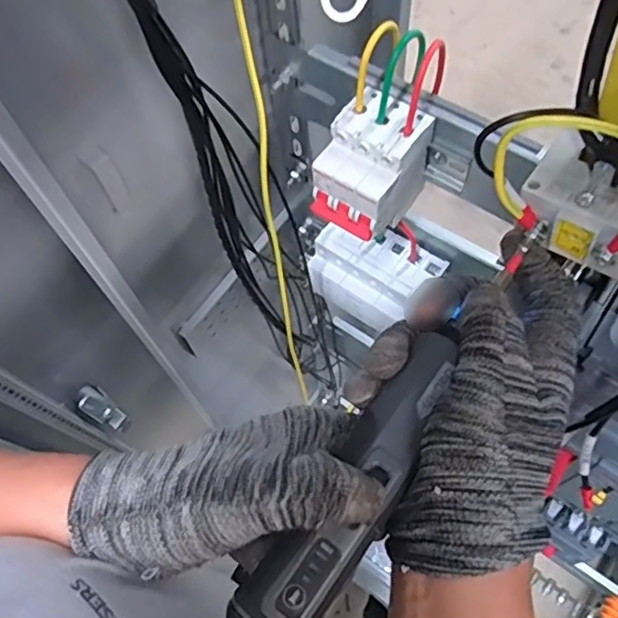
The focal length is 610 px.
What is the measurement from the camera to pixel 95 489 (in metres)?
0.246

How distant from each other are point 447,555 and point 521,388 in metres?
0.068

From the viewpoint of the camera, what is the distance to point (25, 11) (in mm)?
302

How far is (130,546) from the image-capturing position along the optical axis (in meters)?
0.236

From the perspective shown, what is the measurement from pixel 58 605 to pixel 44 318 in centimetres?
37.4

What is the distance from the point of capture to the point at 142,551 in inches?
9.23

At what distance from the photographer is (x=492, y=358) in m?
0.238

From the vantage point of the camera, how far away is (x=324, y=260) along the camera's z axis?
54.7 centimetres

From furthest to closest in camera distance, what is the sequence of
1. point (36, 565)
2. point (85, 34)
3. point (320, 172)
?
point (320, 172)
point (85, 34)
point (36, 565)

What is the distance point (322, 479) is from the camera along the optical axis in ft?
0.706

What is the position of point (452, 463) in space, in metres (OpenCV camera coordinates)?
(0.054, 0.058, 0.228)

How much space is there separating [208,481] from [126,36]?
0.266 meters

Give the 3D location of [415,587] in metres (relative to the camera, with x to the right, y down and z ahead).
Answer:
(0.043, 0.112, 0.244)

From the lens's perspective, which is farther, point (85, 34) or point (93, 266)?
point (93, 266)

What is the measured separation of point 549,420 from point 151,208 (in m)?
0.327

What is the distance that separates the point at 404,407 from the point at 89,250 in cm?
24.6

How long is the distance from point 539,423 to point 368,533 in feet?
0.258

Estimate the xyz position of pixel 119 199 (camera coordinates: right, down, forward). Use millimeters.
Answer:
(-131, -75, 420)

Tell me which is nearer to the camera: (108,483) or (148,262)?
(108,483)

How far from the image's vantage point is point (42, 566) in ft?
0.737

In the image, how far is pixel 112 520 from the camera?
238mm

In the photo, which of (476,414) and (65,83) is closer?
(476,414)

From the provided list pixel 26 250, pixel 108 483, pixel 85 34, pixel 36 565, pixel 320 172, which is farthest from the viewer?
pixel 26 250
